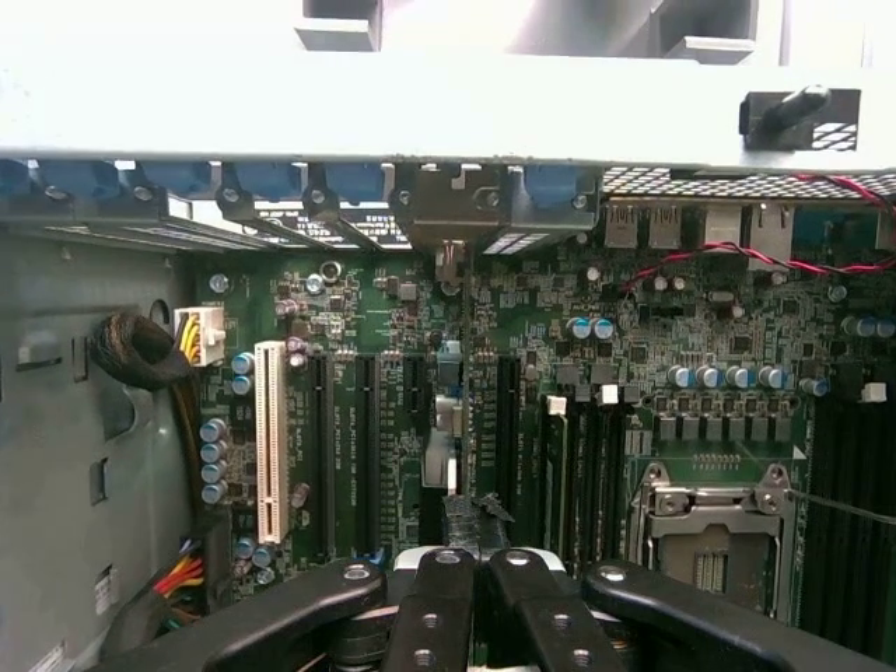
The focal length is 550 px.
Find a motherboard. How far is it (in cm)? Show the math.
Location: (633, 416)
Edge pixels: (203, 398), (814, 424)
Apparent size = √((814 − 203)² + (424 − 398)²) = 612 px
True size ≈ 27.3 cm
Depth = focal length × true size / apparent size = 550 × 27.3 / 612 = 24.5 cm
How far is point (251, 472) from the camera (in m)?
0.245
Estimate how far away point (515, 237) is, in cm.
15.9
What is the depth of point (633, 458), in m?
0.247
